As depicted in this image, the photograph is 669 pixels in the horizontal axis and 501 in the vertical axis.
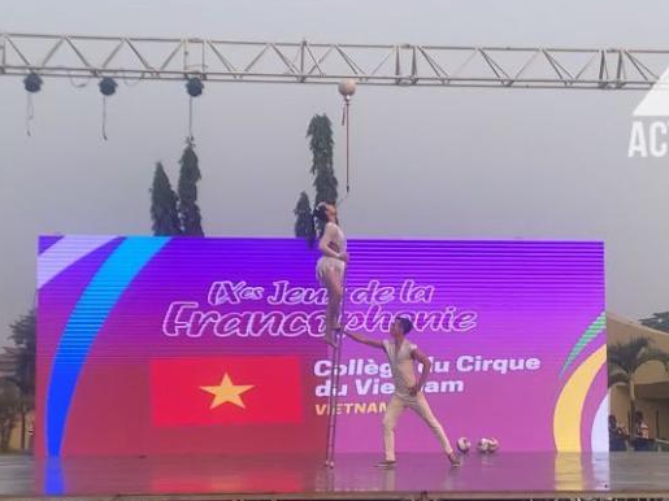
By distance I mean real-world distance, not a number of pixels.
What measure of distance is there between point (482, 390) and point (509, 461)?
4.17 meters

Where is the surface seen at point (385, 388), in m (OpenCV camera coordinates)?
(0.65, 1.76, 13.65)

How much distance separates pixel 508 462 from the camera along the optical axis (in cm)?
917

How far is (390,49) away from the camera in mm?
12993

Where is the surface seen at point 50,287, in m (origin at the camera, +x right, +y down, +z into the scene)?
(-3.50, 0.46, 13.33)

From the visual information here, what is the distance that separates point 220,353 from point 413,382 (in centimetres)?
561

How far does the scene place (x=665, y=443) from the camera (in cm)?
1976

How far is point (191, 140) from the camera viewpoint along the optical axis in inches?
651

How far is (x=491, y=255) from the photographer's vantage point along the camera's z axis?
13.8 m

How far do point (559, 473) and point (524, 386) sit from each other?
6515 mm

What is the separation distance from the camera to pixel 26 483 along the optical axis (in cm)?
642

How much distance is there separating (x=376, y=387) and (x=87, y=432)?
359 cm

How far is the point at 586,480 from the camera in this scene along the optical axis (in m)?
6.27

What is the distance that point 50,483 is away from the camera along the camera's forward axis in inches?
249

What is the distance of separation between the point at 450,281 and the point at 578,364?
78.0 inches

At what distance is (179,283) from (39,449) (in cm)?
259

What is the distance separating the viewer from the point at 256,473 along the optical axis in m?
7.29

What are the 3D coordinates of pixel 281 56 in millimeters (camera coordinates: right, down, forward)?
(-639, -2332, 12917)
